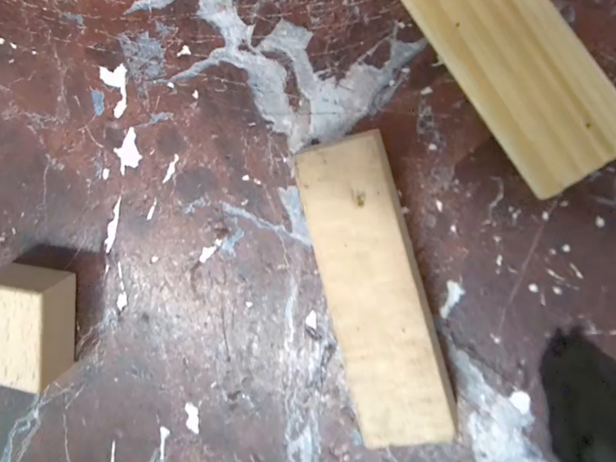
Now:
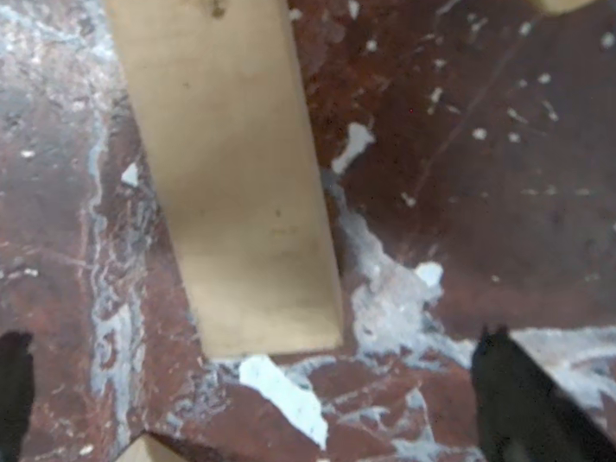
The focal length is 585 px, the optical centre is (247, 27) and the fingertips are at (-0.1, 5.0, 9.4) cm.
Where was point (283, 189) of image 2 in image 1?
[405, 313]
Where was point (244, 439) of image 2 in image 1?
out of view
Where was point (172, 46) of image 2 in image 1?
[337, 222]
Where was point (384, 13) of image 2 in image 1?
[458, 208]
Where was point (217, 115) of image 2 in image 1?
[363, 263]
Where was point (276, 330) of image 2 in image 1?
[411, 422]
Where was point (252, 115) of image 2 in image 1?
[383, 264]
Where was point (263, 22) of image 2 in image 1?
[385, 208]
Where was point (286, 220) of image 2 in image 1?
[409, 335]
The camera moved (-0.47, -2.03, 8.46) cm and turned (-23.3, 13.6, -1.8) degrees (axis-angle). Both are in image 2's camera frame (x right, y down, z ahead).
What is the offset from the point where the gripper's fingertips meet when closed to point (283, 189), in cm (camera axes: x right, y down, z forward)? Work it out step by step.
In image 1: (405, 313)
Lens distortion: small, but non-square pixels can throw off triangulation
Depth: about 9.1 cm
Right of the camera = (x - centre x) * depth / focal length = (283 - 247) * 9.1 / 585 = 0.6 cm
Down from the camera = (y - centre y) * depth / focal length = (189 - 27) * 9.1 / 585 = 2.5 cm
From the fingertips = (right, down, depth) - fingertips = (0.6, 2.5, 9.1) - (-0.1, 5.0, 9.4) = (0.7, -2.5, -0.3) cm
Between the fingers? no
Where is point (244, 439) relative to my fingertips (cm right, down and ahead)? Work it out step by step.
In image 1: out of view, so can't triangulate
Depth: about 13.0 cm
Right of the camera: about -0.1 cm
Down from the camera: about 8.6 cm
From the fingertips = (right, down, depth) - fingertips = (-0.1, 8.6, 13.0) - (-0.1, 5.0, 9.4) = (0.0, 3.6, 3.6) cm
Between the fingers? no
